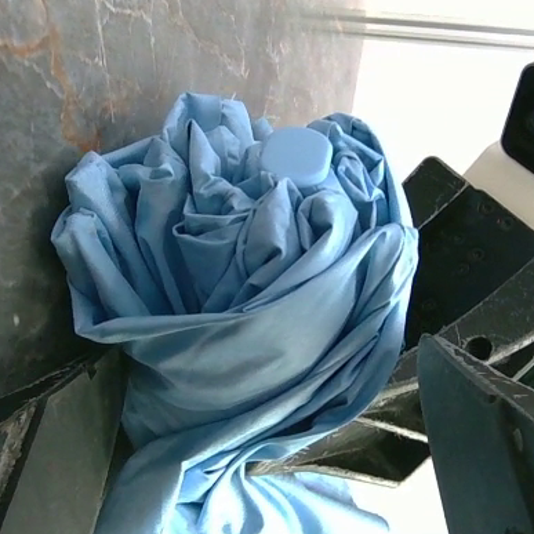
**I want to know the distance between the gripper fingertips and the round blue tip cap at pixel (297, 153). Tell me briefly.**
57 millimetres away.

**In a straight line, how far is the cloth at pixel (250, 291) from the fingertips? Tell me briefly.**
Around 37 millimetres, I'd say.

